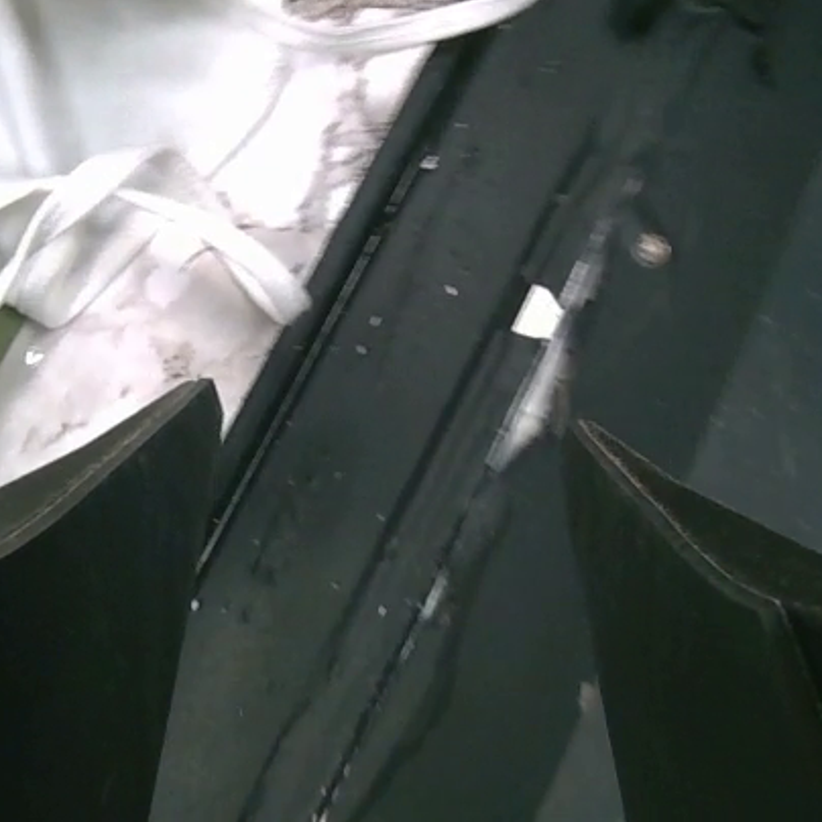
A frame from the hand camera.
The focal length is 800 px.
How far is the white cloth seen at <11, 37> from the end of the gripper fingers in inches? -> 4.7 in
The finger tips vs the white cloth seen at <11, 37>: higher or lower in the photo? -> lower
